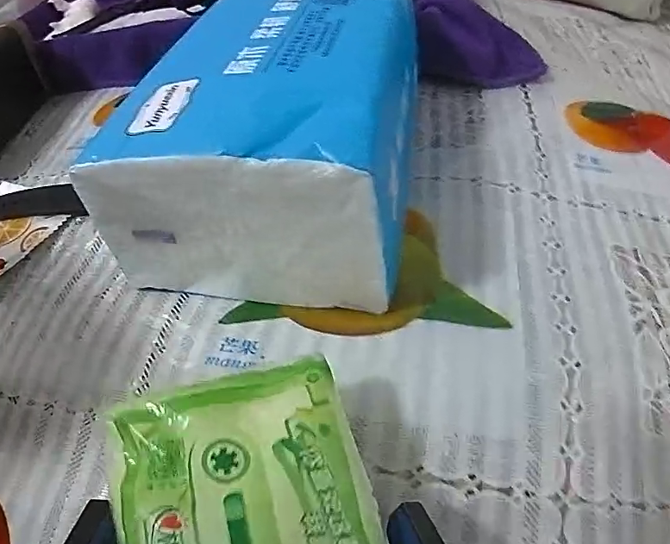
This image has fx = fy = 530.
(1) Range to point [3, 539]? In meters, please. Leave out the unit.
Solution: 0.114
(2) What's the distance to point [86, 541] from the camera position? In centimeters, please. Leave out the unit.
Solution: 8.4
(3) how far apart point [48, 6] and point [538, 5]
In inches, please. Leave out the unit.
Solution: 15.7
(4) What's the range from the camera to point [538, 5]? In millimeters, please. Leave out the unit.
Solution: 357
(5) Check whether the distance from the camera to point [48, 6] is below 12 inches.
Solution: no
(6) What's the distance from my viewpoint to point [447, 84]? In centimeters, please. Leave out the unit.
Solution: 25.7
